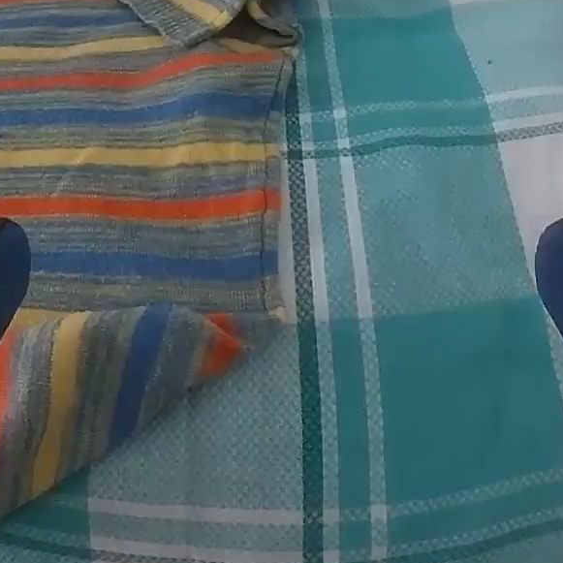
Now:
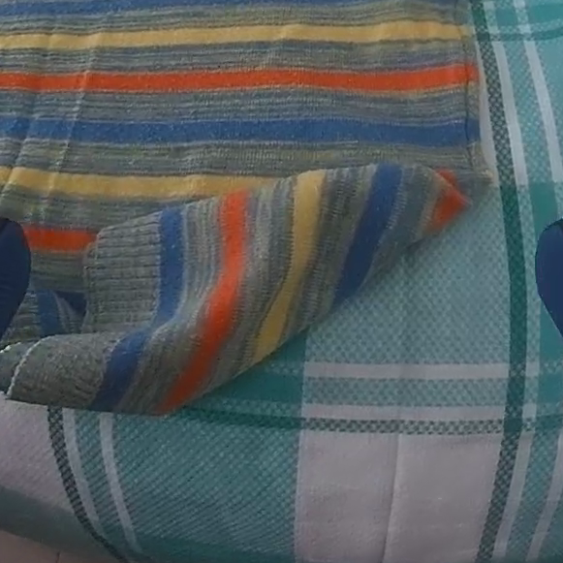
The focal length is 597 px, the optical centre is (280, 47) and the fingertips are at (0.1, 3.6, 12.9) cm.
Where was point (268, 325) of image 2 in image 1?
[41, 463]
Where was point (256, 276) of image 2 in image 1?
[16, 418]
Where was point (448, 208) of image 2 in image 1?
[223, 354]
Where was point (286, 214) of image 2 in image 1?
[45, 359]
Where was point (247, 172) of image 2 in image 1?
[35, 305]
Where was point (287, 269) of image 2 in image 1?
[47, 413]
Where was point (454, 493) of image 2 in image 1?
out of view
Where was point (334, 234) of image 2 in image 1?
[99, 378]
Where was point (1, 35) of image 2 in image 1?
out of view
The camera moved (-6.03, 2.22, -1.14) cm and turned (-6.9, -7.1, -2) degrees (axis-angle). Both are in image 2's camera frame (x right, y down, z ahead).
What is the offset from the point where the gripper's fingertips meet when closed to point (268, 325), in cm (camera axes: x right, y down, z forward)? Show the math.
In image 1: (41, 463)
Lens distortion: too large to triangulate
Estimated depth ≈ 18.7 cm
Right of the camera ≈ -0.4 cm
Down from the camera ≈ 9.4 cm
Offset = (right, down, depth) − fingertips = (-0.4, 9.4, 18.7) − (0.1, 3.6, 12.9) = (-0.5, 5.8, 5.8) cm
Is that point where the fingertips would close? no
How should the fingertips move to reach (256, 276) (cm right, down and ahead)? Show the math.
In image 1: (16, 418)
Lens distortion: too large to triangulate
Estimated depth ≈ 18.5 cm
Right of the camera ≈ -0.8 cm
Down from the camera ≈ 7.5 cm
Offset = (right, down, depth) − fingertips = (-0.8, 7.5, 18.5) − (0.1, 3.6, 12.9) = (-0.9, 3.9, 5.6) cm
Is that point where the fingertips would close? no
